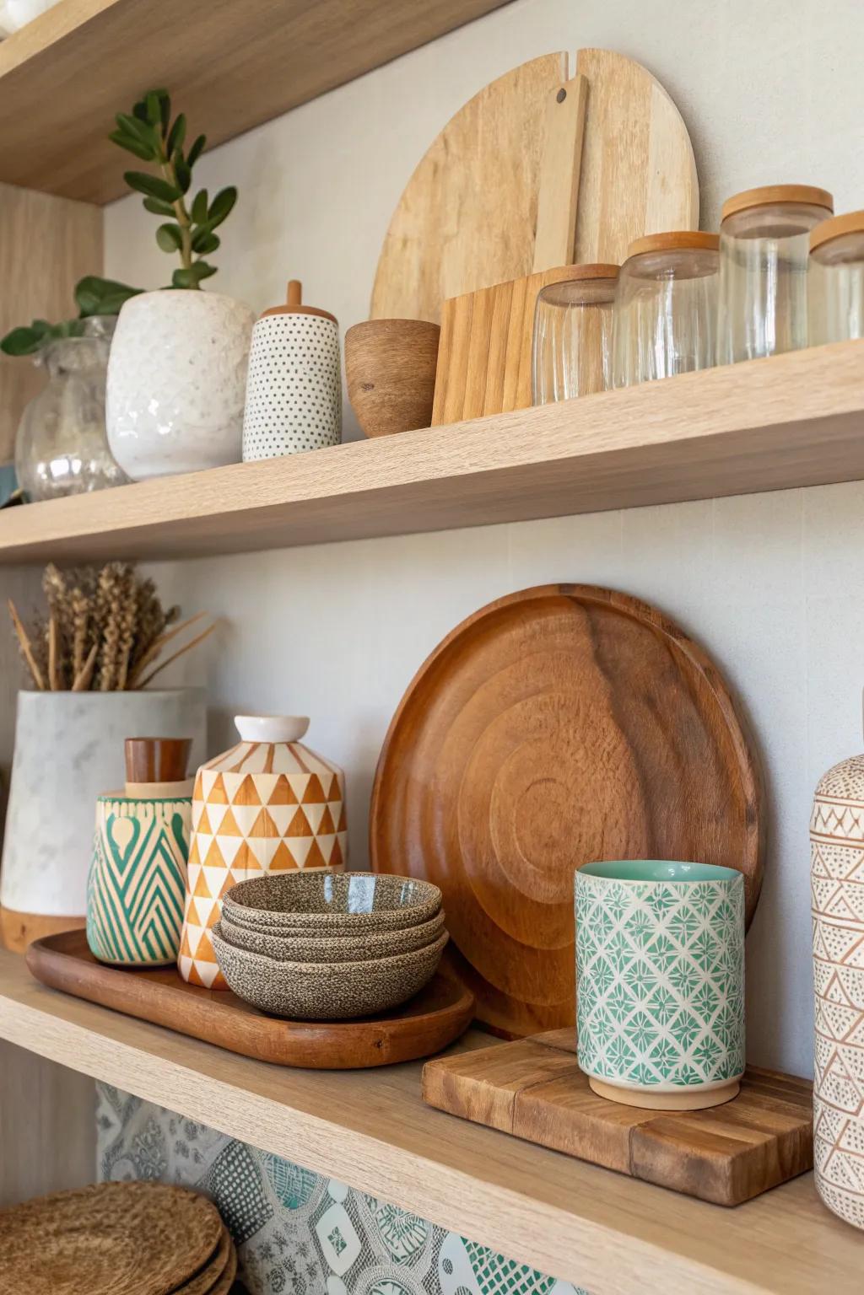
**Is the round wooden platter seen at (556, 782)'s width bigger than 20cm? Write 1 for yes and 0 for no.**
1

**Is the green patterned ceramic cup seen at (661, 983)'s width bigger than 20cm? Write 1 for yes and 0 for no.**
0

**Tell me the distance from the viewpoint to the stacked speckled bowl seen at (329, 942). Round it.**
about 111cm

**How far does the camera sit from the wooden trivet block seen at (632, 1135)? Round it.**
about 97cm

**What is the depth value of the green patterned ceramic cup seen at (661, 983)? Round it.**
about 100cm

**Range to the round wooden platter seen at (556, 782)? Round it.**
about 122cm

